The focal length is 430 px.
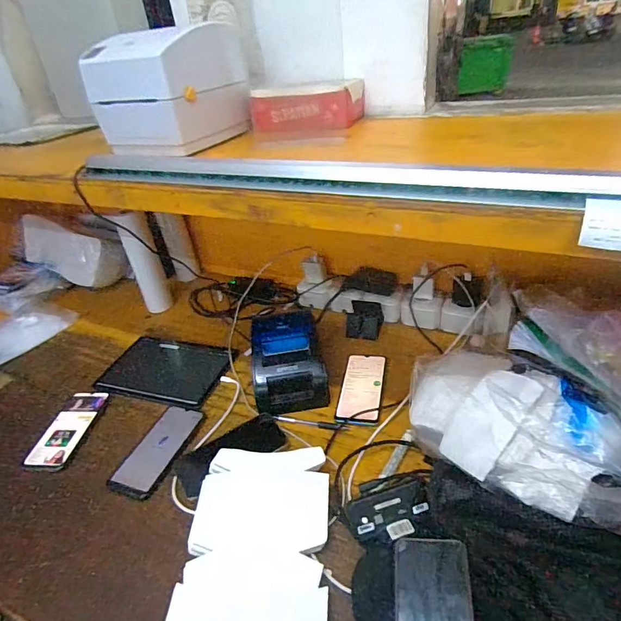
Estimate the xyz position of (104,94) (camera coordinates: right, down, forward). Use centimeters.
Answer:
(-30.7, -32.1, 63.5)

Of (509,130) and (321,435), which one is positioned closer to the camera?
(509,130)

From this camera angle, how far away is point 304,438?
0.678 metres

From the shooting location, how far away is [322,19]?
749 mm

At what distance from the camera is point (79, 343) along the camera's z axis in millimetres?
939

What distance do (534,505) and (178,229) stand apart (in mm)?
957

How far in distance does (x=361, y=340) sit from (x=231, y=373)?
267mm

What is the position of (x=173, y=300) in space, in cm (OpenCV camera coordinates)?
(-34.3, -2.5, 106.6)

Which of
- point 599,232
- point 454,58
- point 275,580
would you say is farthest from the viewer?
point 454,58

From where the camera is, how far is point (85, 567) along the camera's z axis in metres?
0.565

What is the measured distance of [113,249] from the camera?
1100 mm

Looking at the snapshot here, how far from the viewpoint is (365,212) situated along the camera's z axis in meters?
0.443

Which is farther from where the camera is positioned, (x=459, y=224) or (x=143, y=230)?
(x=143, y=230)

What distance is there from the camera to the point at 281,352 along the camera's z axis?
0.738 metres

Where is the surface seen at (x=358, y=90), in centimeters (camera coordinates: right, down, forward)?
(8.5, -38.7, 75.0)

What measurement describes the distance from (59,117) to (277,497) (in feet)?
3.904

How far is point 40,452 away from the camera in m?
0.702

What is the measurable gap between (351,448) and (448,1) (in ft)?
8.059

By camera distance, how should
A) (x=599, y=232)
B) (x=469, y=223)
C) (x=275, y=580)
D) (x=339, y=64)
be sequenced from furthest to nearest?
1. (x=339, y=64)
2. (x=275, y=580)
3. (x=469, y=223)
4. (x=599, y=232)

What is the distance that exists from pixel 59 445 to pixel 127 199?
44.0 cm

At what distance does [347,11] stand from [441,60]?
1977mm

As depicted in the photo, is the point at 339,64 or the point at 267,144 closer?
the point at 267,144

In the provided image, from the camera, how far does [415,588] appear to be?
0.454m
